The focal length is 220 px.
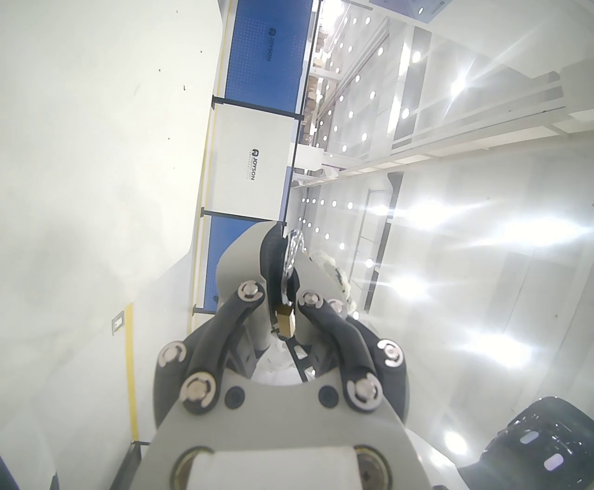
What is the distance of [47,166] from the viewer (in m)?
0.16

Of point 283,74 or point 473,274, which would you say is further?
point 473,274

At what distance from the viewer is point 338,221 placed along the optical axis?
775.4cm

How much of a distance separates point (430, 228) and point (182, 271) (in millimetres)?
4697

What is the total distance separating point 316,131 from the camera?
7586 millimetres

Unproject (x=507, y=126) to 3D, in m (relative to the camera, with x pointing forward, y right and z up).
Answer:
(3.163, 3.408, 1.841)

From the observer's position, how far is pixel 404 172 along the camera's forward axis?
5.54 m

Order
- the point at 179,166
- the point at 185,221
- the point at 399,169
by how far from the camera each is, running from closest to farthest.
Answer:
the point at 179,166 < the point at 185,221 < the point at 399,169

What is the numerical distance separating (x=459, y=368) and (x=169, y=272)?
453.2 cm

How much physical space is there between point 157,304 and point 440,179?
5.45m

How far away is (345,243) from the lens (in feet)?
24.11

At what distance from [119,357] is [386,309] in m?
5.10

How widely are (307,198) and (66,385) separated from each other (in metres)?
7.74

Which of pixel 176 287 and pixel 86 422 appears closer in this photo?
pixel 86 422

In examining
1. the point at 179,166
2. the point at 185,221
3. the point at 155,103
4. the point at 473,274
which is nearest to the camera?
the point at 155,103

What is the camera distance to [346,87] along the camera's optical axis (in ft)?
23.14

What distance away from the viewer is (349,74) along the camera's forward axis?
6610 millimetres

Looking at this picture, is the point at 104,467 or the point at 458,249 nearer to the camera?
the point at 104,467

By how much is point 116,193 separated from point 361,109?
7.99 m

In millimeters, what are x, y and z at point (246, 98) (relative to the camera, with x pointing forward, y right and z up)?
(2767, -530, 1861)

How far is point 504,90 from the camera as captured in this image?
3.11m

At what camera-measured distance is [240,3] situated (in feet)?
8.13

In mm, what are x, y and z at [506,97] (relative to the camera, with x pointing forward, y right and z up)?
(3144, 3443, 2324)
